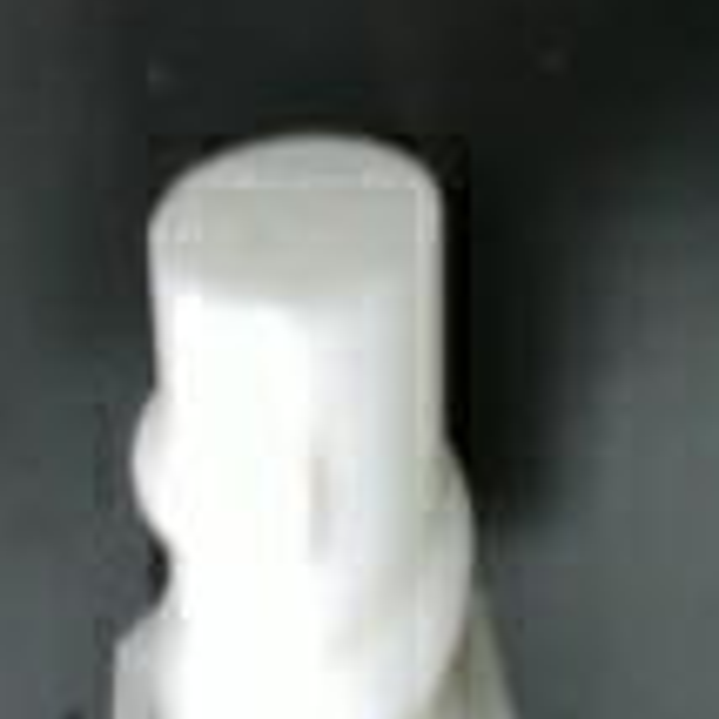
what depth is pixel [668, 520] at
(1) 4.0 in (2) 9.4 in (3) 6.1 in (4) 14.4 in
1
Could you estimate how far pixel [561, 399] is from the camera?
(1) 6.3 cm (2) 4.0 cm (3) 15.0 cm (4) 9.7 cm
4
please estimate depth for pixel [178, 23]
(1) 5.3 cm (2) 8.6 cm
2
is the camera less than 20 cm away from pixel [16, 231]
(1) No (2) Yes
2
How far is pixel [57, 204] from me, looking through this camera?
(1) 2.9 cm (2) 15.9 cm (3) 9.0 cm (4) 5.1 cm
3
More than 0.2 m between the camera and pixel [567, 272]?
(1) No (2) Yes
1
